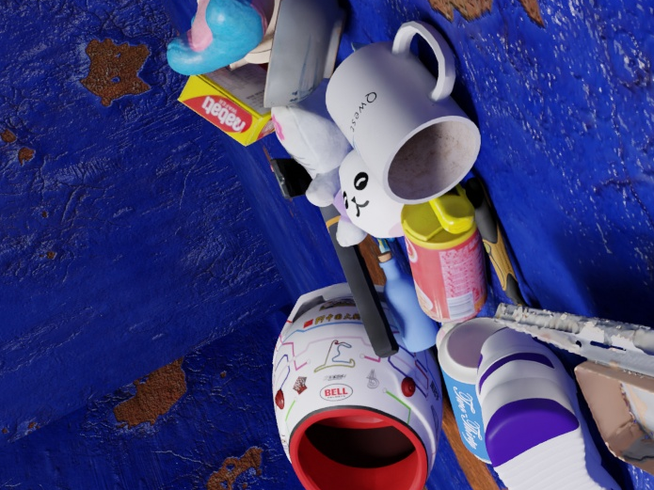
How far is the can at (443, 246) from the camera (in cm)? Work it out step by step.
Edge pixels: (433, 198), (461, 322)
Actual size across the line of sight ≈ 11.1 cm
Apparent size = √((461 - 433)² + (322 - 198)²) = 127 px
Focal length ≈ 860 px
Depth = focal length · actual size / apparent size = 860 · 11.1 / 127 = 75.2 cm
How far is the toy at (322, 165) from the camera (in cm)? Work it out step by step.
Edge pixels: (299, 102), (353, 245)
Actual size across the line of sight ≈ 17.1 cm
Apparent size = √((353 - 299)² + (245 - 102)²) = 153 px
Depth = focal length · actual size / apparent size = 860 · 17.1 / 153 = 96.1 cm
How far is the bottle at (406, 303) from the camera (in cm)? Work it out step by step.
Edge pixels: (378, 243), (435, 345)
Actual size across the line of sight ≈ 14.7 cm
Apparent size = √((435 - 378)² + (345 - 243)²) = 117 px
Depth = focal length · actual size / apparent size = 860 · 14.7 / 117 = 108.1 cm
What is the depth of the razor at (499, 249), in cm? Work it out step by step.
Edge pixels: (471, 176), (518, 306)
Actual size across the line of sight ≈ 11.2 cm
Apparent size = √((518 - 471)² + (306 - 176)²) = 138 px
Depth = focal length · actual size / apparent size = 860 · 11.2 / 138 = 69.8 cm
